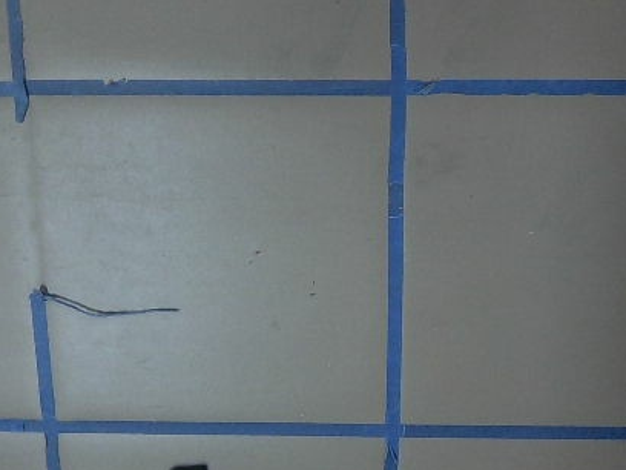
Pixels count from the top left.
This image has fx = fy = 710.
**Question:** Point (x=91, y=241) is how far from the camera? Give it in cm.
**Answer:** 49.9 centimeters

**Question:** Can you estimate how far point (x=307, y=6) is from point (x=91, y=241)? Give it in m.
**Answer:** 0.215 meters

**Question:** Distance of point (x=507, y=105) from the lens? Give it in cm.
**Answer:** 45.0 centimeters

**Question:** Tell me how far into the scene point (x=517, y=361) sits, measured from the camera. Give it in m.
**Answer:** 0.488 meters

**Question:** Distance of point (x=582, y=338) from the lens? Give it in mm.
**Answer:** 480 millimeters

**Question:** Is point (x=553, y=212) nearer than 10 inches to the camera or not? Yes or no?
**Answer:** No

